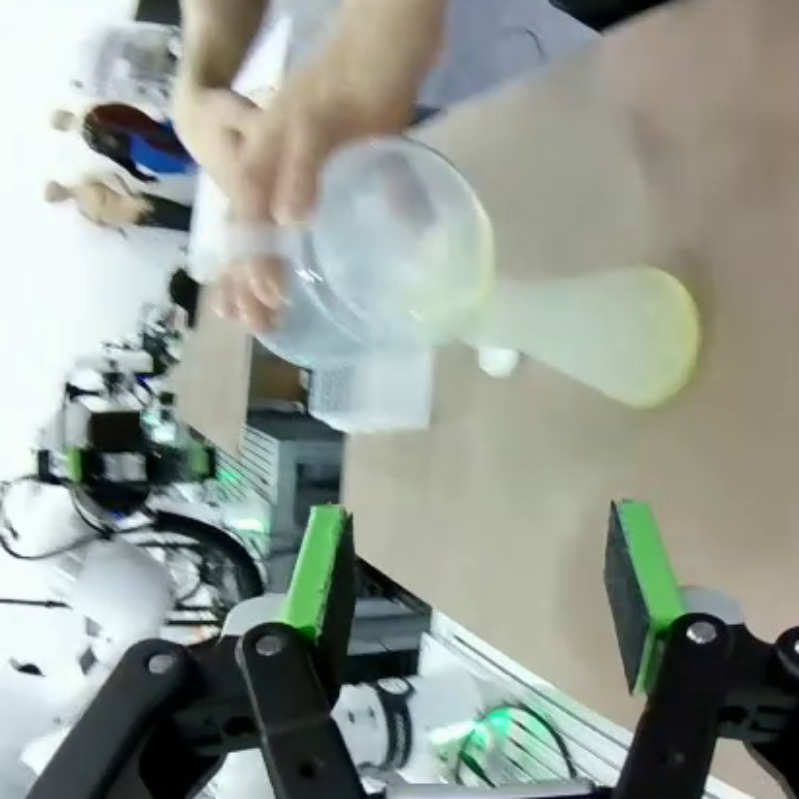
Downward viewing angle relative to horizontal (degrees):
26°
